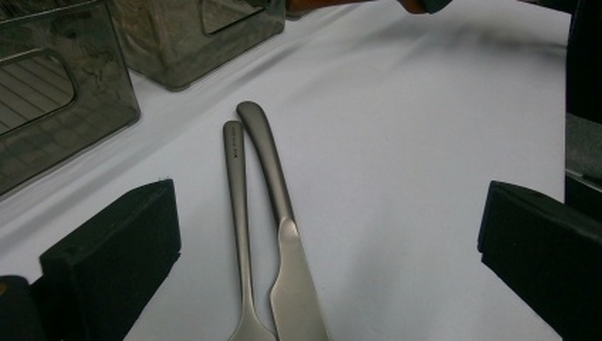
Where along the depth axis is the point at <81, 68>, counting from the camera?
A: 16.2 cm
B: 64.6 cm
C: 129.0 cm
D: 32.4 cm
A

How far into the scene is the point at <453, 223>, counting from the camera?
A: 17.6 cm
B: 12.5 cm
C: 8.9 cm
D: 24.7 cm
A

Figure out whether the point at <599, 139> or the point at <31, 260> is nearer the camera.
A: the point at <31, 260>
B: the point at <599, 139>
A

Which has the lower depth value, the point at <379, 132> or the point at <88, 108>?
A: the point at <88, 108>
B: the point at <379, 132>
A

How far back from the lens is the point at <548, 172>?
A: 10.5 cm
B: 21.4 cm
B

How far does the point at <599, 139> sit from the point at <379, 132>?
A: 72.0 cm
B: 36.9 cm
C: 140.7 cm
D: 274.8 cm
C

